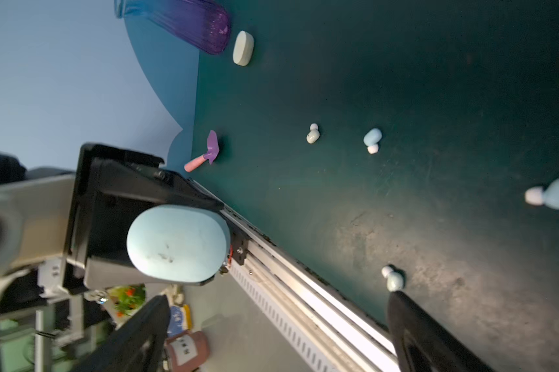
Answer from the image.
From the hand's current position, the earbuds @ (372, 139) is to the right.
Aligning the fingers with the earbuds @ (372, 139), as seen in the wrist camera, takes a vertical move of 1.4 cm up.
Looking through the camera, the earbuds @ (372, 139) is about 26.0 cm away.
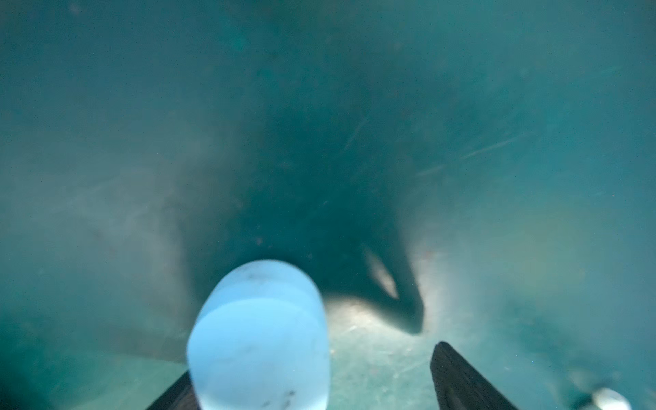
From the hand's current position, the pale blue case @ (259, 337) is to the left.
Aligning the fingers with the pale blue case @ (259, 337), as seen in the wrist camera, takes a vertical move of 3.9 cm up.
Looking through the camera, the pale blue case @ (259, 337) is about 5.7 cm away.
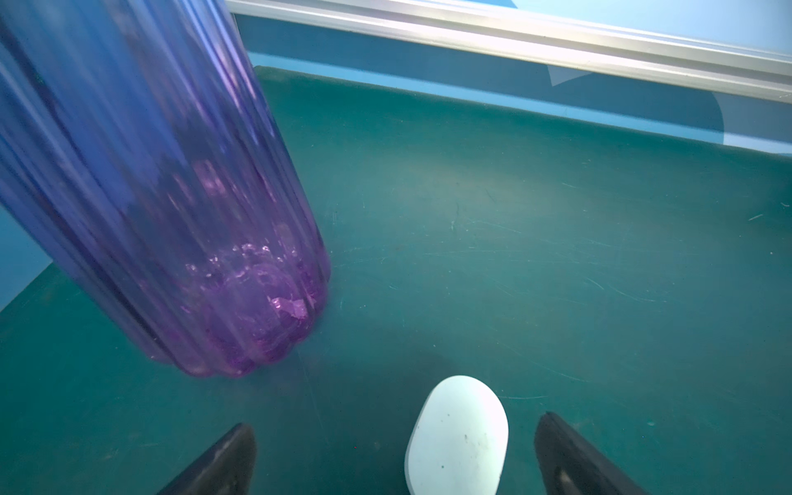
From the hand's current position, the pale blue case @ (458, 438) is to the right.
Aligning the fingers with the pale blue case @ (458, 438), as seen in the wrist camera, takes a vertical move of 3.3 cm down.
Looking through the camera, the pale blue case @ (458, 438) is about 12.6 cm away.
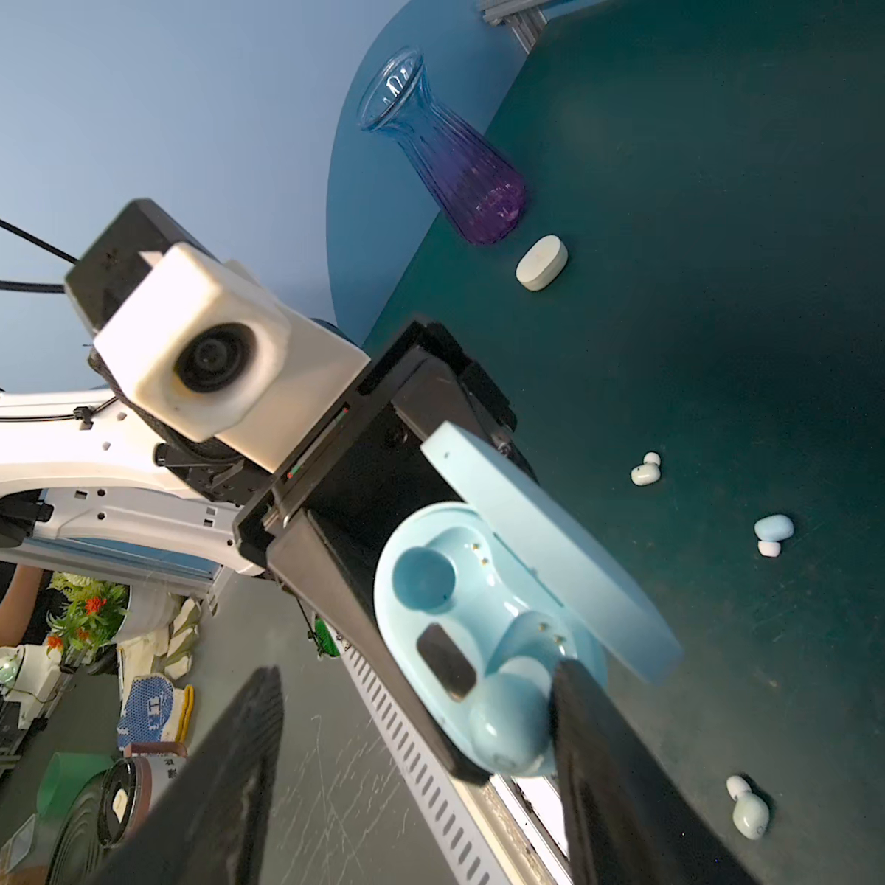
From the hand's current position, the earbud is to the right.
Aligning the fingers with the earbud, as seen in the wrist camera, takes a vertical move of 0.1 cm down.
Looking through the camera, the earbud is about 9.1 cm away.
